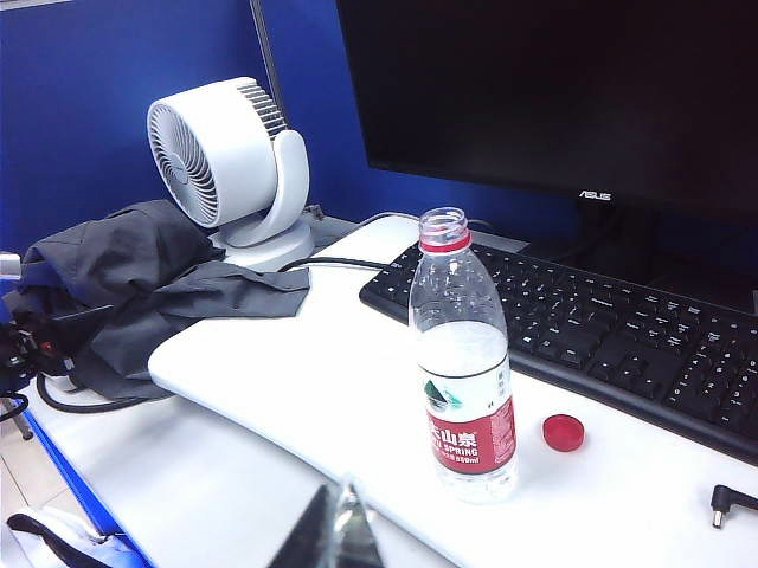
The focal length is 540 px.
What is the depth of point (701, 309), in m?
0.513
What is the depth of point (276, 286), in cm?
70.5
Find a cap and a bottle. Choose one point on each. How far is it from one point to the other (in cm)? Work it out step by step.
Cap: pixel (564, 433), depth: about 44.1 cm
Bottle: pixel (462, 354), depth: about 33.5 cm
Gap across the image: about 12.6 cm
Depth gap = 44.1 - 33.5 = 10.6 cm
Straight-line distance = sqrt(gap across the image^2 + depth gap^2) = sqrt(12.6^2 + 10.6^2) = 16.5 cm
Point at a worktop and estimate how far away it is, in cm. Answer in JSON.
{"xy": [357, 391], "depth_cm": 53.7}
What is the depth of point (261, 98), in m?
0.790
